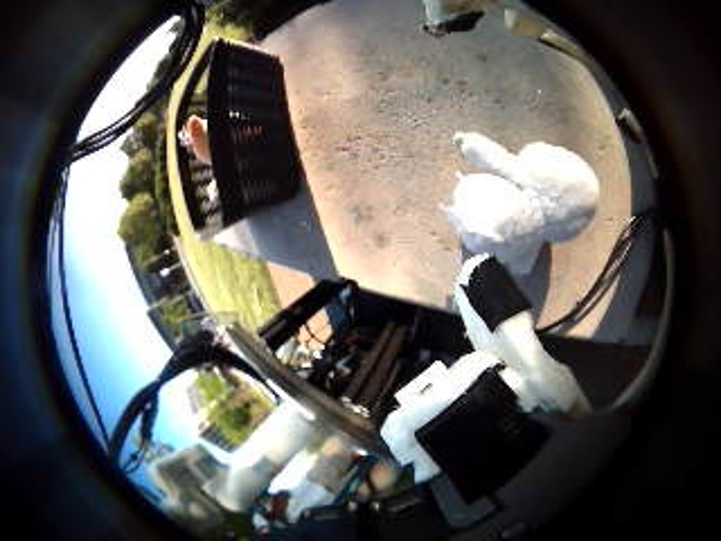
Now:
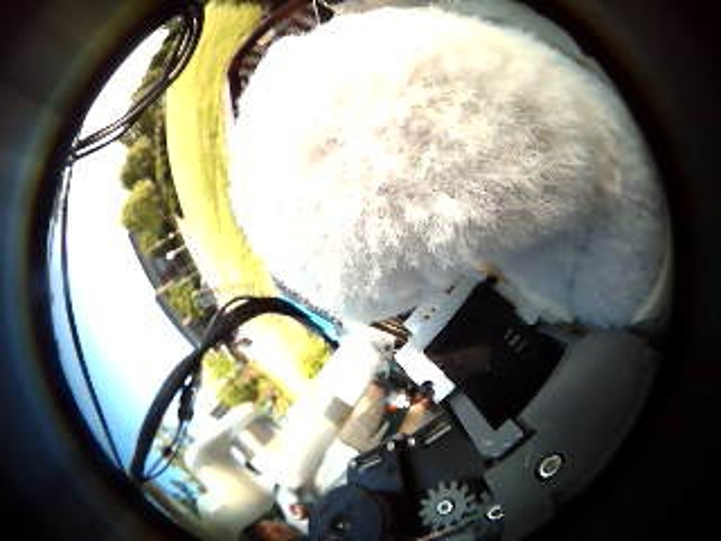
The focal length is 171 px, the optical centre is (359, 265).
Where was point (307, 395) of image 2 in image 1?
[247, 446]
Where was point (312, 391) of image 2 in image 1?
[250, 444]
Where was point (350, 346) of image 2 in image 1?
[285, 411]
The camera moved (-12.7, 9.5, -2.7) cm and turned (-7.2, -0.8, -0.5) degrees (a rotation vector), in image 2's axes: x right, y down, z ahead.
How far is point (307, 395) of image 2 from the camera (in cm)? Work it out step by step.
In image 1: (247, 446)
Lens distortion: too large to triangulate
Depth ≈ 25.2 cm
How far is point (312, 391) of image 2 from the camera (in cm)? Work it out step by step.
In image 1: (250, 444)
Lens distortion: too large to triangulate
Depth ≈ 25.8 cm
